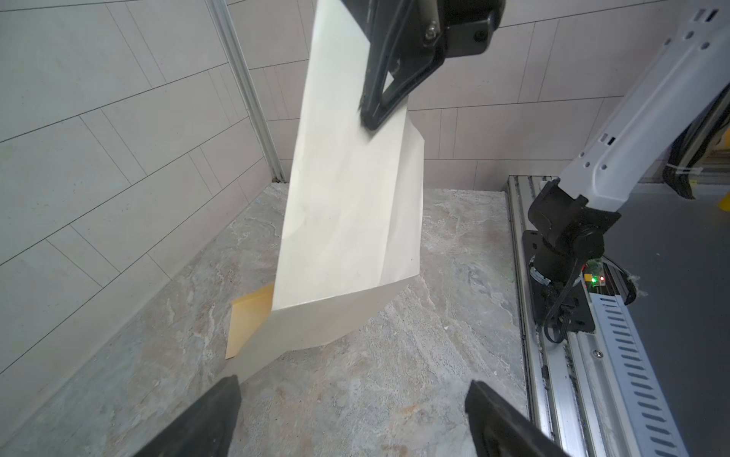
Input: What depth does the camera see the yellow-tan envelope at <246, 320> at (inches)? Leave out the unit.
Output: 18.9
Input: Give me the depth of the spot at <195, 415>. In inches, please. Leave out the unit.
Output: 2.9
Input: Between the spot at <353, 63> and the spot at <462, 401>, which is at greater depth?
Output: spot at <462, 401>
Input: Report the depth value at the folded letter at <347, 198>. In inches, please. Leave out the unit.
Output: 5.6
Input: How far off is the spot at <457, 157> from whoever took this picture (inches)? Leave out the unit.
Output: 26.8
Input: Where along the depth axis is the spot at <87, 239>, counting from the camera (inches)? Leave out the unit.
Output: 19.0
